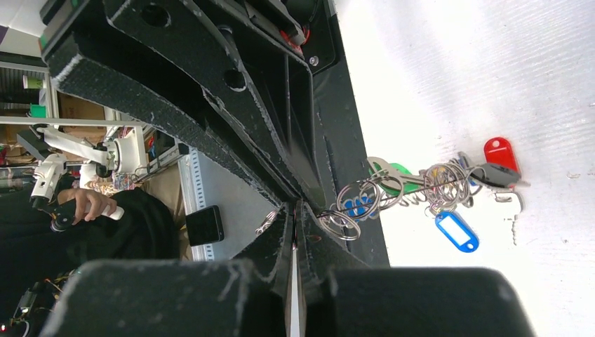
> Say the depth of point [484, 305]. A rough figure will do.
Roughly 30 mm.
> From point [302, 125], how far is point [431, 82]? A rough figure will do.
Roughly 221 mm.
> Which is closer to the camera if you compare point [87, 114] and point [328, 96]?
Point [328, 96].
> What's the range from the camera to point [302, 125]? A rough figure will do.
Roughly 170 mm.
> Give the depth of point [431, 82] relative to the camera. A rough figure will do.
Roughly 325 mm.
> Could you check which is nearer to the camera, point [284, 195] or point [390, 107]?
Point [284, 195].
